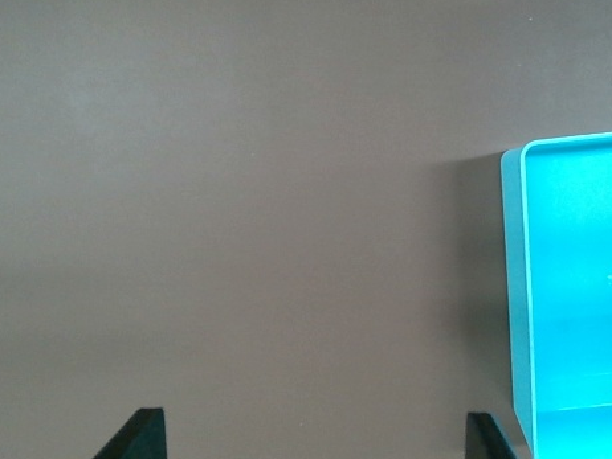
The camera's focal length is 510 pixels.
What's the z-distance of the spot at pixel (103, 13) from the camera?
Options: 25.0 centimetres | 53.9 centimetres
53.9 centimetres
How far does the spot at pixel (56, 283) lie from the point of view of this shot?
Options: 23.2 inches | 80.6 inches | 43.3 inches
23.2 inches
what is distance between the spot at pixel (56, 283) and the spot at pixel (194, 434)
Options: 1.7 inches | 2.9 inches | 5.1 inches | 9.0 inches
9.0 inches
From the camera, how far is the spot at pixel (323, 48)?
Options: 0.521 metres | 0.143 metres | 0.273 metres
0.521 metres
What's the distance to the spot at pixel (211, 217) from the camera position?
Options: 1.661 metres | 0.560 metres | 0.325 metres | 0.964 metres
0.560 metres
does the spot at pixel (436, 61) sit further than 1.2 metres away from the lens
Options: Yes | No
No
